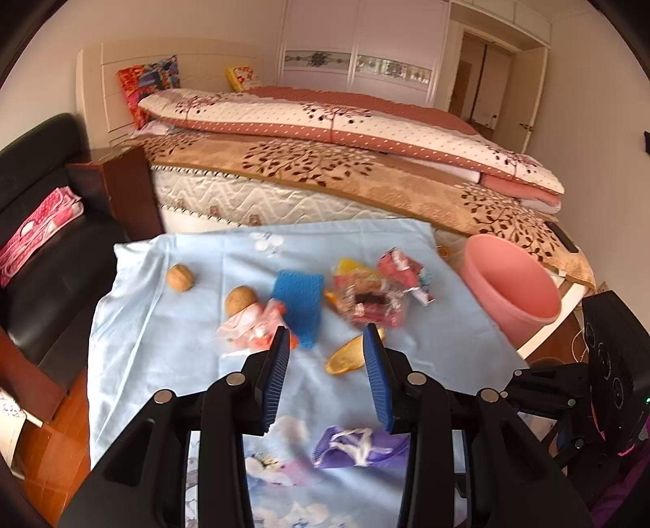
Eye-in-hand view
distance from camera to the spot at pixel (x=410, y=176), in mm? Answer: About 632 millimetres from the camera.
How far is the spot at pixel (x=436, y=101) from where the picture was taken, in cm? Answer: The spot at pixel (x=436, y=101) sits about 211.1 centimetres away.
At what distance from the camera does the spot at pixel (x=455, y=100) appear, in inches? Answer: Maybe 100.7 inches.
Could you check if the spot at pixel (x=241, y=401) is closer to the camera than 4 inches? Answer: Yes.
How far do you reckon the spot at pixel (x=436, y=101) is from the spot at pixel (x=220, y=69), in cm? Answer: Around 219.4 centimetres, point to point.
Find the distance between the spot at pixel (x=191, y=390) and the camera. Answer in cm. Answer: It's about 19.3 centimetres away.
